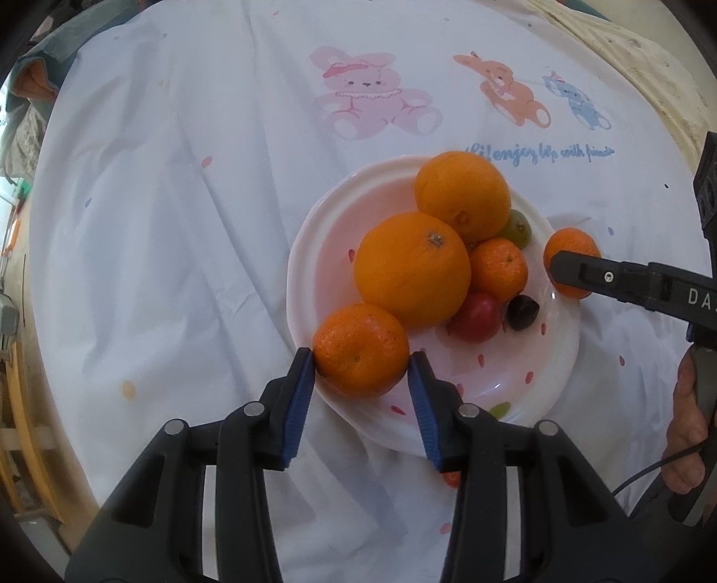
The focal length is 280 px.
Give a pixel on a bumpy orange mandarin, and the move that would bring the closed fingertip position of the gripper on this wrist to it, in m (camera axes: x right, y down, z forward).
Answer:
[361, 349], offset (0.001, -0.010, -0.021)

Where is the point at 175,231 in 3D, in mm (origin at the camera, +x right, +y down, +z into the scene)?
(-121, -37, 150)

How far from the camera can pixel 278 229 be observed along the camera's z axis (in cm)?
16.7

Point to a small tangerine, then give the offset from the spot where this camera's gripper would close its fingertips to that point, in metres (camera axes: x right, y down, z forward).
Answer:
(498, 269), offset (0.082, -0.046, 0.018)

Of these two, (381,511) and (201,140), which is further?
(201,140)

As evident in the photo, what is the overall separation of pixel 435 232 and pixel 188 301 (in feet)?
0.467

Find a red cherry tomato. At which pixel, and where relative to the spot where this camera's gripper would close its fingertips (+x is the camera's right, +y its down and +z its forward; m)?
(475, 316), offset (0.065, -0.019, 0.015)

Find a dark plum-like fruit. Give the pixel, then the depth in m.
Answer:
(522, 313), 0.156 m

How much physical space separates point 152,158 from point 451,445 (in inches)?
10.57

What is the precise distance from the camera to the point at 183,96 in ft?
0.600

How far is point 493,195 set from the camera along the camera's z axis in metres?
0.141

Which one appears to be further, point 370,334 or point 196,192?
point 196,192

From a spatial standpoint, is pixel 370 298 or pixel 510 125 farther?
pixel 510 125

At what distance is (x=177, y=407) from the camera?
0.119m

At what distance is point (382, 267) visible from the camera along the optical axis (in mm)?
130

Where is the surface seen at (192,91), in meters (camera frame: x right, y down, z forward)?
(-0.169, -0.198, 0.186)

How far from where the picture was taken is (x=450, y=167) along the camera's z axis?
14.0cm

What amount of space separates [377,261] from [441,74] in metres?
0.250

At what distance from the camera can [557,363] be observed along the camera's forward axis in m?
0.144

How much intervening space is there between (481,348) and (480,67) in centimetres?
32.5

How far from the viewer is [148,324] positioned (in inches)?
5.08
